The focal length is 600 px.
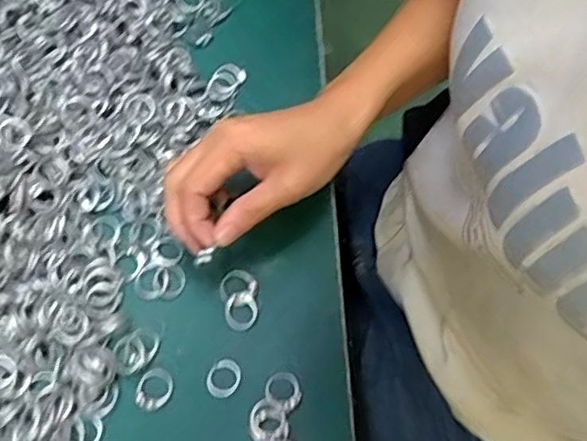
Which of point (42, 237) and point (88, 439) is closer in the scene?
point (88, 439)

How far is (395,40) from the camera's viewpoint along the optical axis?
395 millimetres

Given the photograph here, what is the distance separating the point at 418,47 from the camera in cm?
38.5

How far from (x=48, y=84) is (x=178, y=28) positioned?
11.4cm

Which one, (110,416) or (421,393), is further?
(421,393)

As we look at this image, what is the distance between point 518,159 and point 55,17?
0.367m

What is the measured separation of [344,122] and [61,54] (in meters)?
0.230

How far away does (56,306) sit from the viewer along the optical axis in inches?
14.80

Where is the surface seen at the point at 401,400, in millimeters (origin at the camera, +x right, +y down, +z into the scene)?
(84, 140, 469)

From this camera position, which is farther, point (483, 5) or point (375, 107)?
point (375, 107)

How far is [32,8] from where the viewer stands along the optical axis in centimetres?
45.4

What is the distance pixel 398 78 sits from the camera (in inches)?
14.85

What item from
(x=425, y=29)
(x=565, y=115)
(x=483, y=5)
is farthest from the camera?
(x=425, y=29)

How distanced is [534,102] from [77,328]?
290mm

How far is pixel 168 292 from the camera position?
0.388 m

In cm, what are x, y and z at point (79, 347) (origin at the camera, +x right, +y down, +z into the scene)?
(-12.5, 7.4, 35.2)

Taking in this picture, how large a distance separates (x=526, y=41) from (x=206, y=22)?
0.297 metres

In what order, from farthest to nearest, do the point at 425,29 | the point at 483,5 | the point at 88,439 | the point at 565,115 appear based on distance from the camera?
1. the point at 425,29
2. the point at 88,439
3. the point at 483,5
4. the point at 565,115

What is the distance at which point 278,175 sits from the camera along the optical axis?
13.50 inches

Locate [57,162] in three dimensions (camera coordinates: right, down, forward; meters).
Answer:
(-0.164, -0.040, 0.417)

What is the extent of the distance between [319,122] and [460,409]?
9.48 inches

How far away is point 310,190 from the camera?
0.355 m

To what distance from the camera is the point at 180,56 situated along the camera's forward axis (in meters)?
0.469
